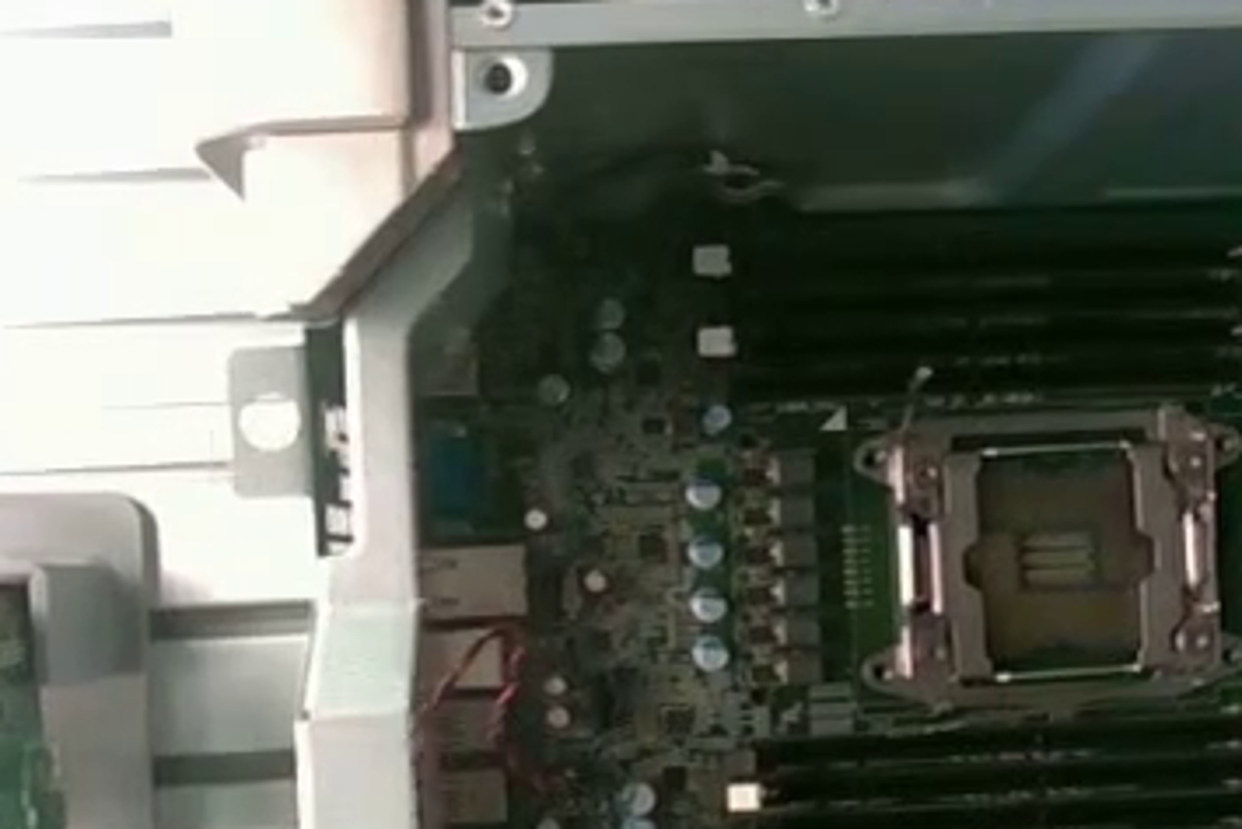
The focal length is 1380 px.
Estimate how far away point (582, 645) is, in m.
0.359
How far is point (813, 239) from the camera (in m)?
0.354
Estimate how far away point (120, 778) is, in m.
0.373
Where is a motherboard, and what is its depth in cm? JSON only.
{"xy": [998, 641], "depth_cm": 36.0}
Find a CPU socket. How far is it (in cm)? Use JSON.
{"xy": [1054, 529], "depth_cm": 36.0}
